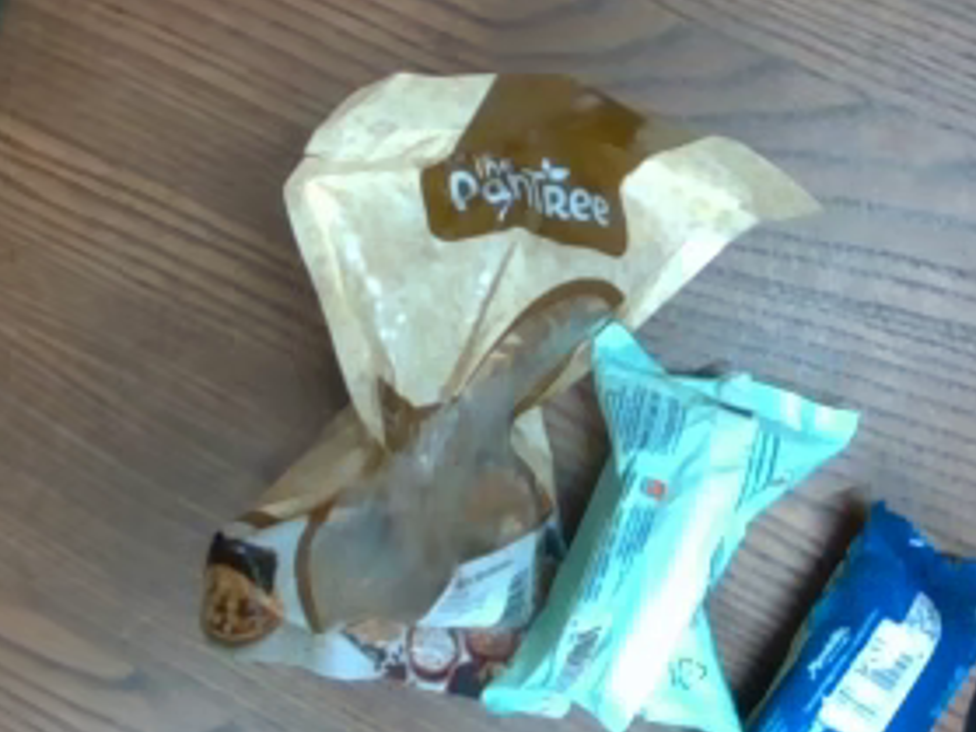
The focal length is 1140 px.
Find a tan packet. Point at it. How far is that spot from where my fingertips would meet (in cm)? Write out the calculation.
Where the fingertips would meet: at (340, 721), depth ≈ 9.5 cm
Tan packet: at (512, 211), depth ≈ 31.3 cm
Ahead = object depth - fingertip depth = 31.3 - 9.5 = 21.8 cm
Right of the fingertips ≈ 4.5 cm
Down from the fingertips ≈ -6.3 cm
Straight-line distance = √(ahead² + right² + down²) = √(21.8² + 4.5² + (-6.3)²) = 23.1 cm
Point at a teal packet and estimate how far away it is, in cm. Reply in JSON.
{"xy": [722, 439], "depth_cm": 33.4}
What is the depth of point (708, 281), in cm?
37.5
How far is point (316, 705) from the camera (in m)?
0.400
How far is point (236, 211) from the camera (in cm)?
39.9
